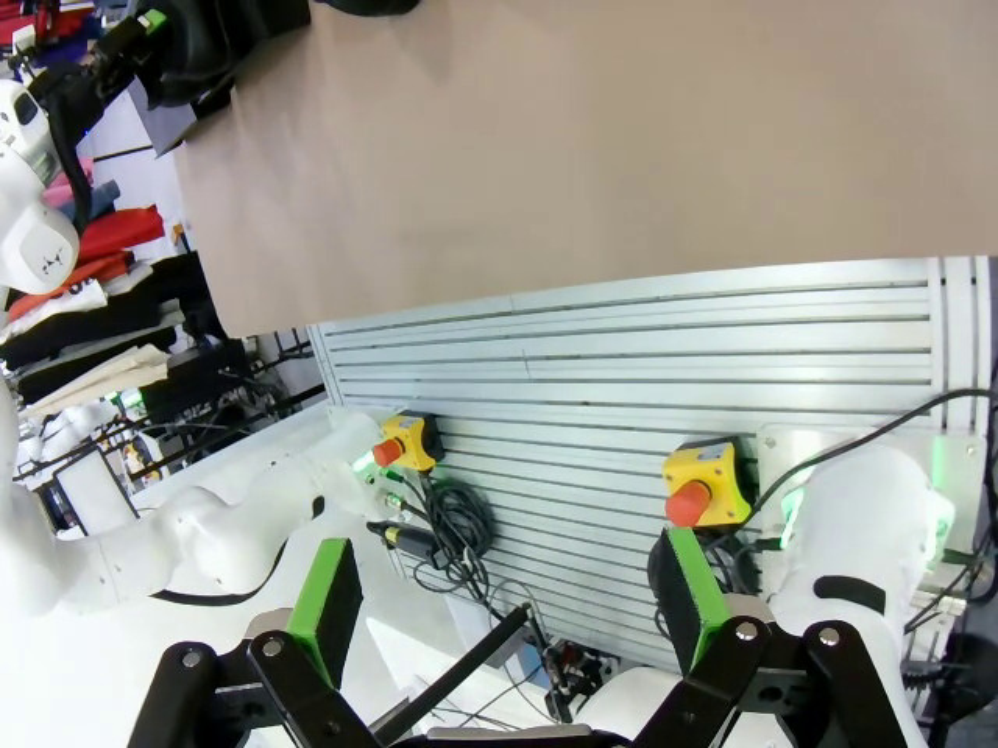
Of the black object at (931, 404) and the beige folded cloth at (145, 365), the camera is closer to the black object.
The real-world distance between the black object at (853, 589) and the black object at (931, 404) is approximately 20.4 centimeters.
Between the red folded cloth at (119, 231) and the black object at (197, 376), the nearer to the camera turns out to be the red folded cloth.
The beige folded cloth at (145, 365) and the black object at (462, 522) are 142.0 centimeters apart.
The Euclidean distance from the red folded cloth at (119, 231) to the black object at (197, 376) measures 130.6 centimeters.
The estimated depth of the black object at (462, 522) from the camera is 91.4 centimeters.
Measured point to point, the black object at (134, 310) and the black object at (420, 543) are 138.1 centimeters apart.
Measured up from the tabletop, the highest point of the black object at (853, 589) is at 7.9 centimeters.
